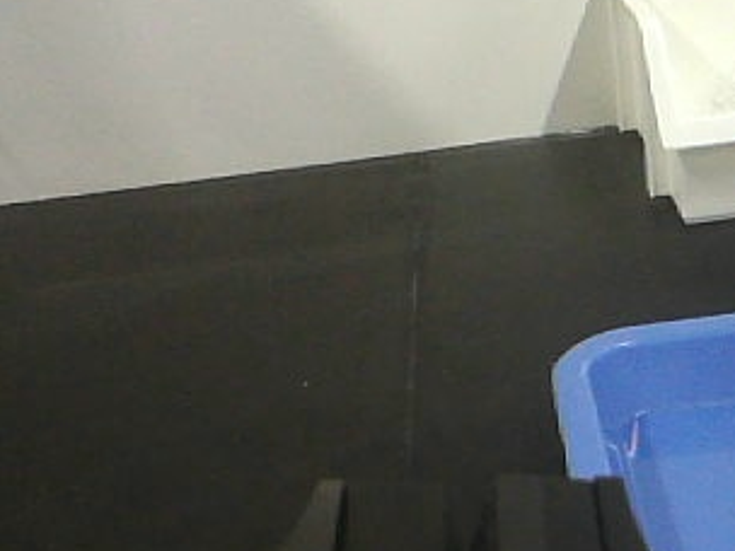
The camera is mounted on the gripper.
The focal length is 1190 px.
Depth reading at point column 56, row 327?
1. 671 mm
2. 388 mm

1

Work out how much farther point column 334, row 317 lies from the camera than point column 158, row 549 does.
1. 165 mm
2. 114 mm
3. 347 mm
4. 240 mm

1

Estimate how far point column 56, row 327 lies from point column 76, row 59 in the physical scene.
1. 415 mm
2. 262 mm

2

